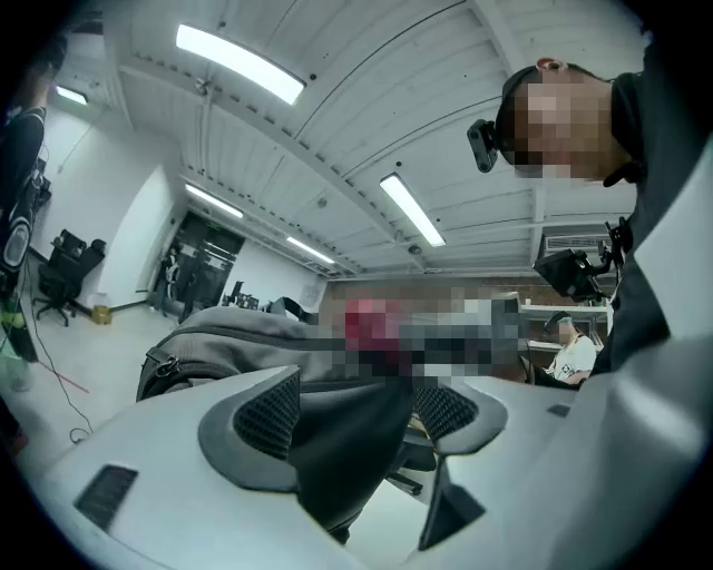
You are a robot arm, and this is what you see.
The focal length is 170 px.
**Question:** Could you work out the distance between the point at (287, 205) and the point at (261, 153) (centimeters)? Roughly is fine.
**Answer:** ~117 cm

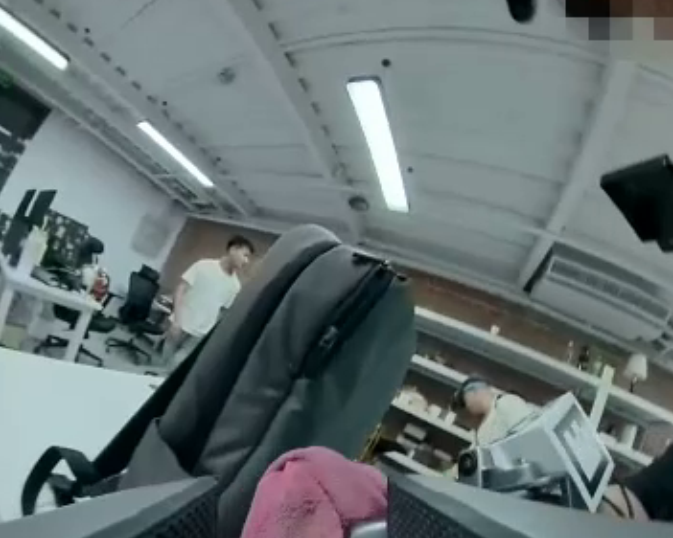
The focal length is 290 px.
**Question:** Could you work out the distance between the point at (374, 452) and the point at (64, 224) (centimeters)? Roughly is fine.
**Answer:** ~301 cm

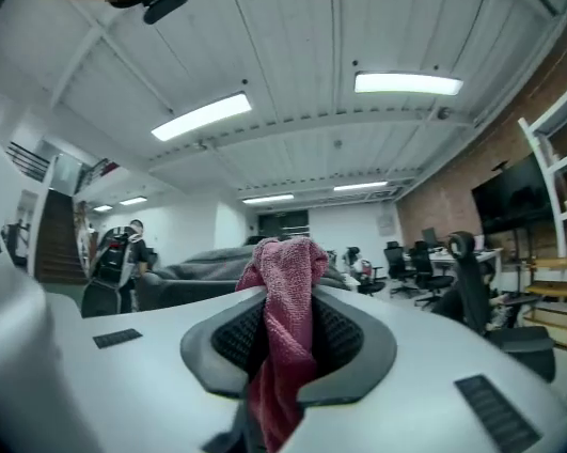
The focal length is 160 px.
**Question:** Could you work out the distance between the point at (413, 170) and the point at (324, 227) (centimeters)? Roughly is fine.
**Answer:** ~297 cm

